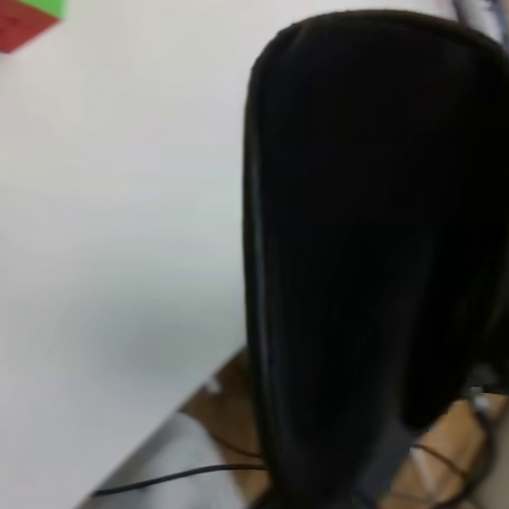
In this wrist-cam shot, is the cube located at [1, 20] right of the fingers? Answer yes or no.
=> No.
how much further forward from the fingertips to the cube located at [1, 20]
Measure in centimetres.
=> About 30.0 centimetres.
